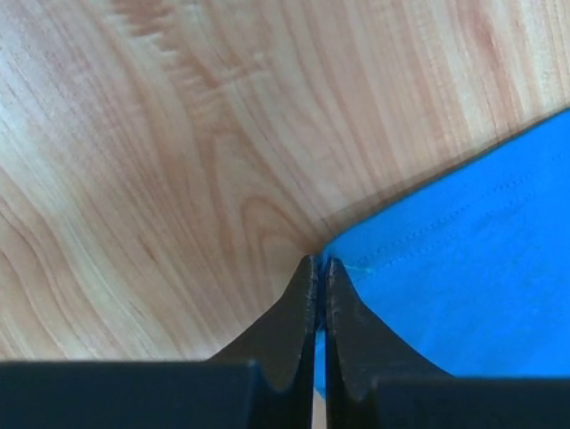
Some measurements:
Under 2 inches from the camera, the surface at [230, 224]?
Nope
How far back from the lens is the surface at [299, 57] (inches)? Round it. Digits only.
5
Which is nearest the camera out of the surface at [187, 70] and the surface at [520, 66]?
surface at [187, 70]
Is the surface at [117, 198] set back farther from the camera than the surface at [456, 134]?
Nope
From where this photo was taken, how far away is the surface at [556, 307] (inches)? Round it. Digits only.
7
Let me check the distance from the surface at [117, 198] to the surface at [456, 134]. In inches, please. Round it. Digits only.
4
